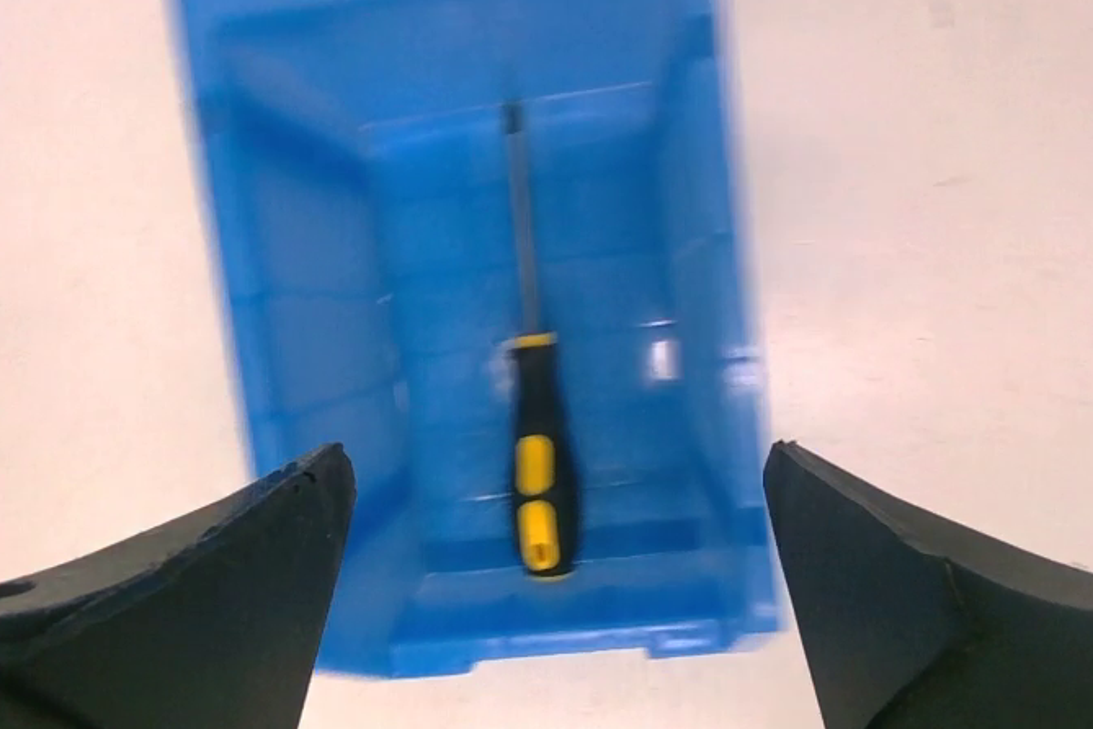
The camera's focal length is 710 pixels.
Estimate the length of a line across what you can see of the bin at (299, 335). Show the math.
Physical span ≈ 15.5 cm
Edge pixels: (231, 344), (749, 284)
Span in the image = √((749 − 231)² + (344 − 284)²) = 521 px
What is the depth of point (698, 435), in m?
0.285
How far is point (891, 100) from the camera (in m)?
0.288
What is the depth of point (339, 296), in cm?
26.7
